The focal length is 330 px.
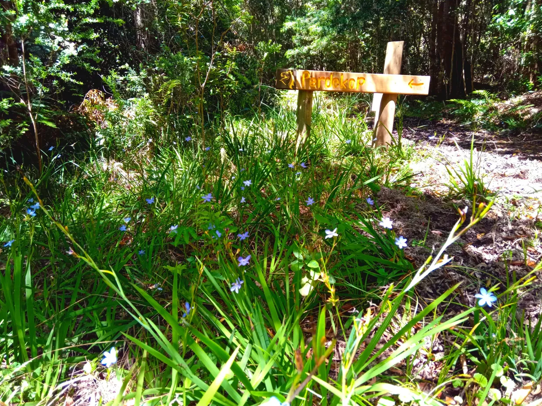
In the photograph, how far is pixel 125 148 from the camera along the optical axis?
330 cm

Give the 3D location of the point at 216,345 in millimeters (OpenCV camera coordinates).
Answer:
(-141, 367, 848)

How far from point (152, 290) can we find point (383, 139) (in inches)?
97.5

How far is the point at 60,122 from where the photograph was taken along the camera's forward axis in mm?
3469

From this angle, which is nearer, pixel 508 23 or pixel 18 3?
pixel 18 3

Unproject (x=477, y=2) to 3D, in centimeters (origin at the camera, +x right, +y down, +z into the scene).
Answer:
(483, -469, 760)

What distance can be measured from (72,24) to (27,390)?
4.46m

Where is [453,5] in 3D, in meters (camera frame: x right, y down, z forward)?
(4.17, -4.51, 7.41)

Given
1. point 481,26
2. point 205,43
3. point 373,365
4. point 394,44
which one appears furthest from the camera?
point 481,26

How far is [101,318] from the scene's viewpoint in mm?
1430

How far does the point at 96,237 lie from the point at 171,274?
514 mm

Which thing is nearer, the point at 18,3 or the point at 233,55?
the point at 18,3

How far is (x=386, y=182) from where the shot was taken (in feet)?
7.98

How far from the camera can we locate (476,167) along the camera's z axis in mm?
2697

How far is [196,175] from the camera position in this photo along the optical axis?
2.37m

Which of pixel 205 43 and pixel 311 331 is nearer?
pixel 311 331

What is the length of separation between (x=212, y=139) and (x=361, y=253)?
2.06 meters

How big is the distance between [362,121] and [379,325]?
111 inches

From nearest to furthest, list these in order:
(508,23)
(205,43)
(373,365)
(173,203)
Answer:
(373,365) < (173,203) < (205,43) < (508,23)

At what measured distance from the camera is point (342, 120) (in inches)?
139

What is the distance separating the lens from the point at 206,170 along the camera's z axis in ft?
7.93

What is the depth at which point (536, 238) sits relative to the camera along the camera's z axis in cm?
183

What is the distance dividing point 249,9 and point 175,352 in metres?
12.5
